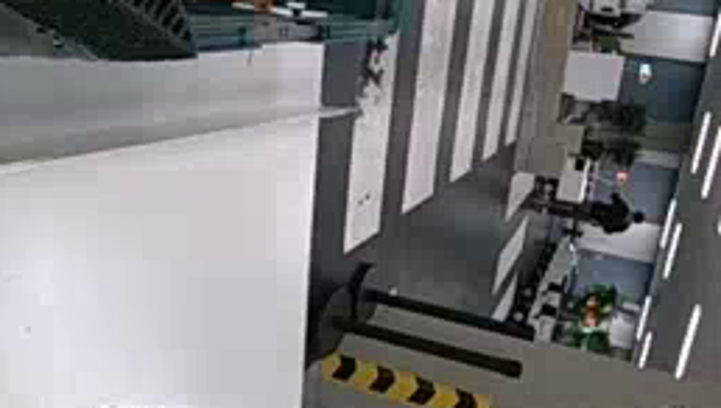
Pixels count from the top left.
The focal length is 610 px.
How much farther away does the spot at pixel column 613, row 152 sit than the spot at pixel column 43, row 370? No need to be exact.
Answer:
14154 mm
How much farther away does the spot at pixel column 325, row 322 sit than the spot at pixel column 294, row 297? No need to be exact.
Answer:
1971 mm
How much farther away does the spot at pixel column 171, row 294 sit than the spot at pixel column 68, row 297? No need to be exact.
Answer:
100 mm
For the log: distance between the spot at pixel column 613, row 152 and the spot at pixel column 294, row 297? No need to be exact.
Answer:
15298 mm
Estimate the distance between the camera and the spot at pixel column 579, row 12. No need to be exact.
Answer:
8934 mm
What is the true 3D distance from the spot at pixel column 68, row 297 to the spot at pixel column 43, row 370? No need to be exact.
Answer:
51 mm
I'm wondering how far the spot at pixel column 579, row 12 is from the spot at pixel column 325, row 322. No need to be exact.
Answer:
7885 mm
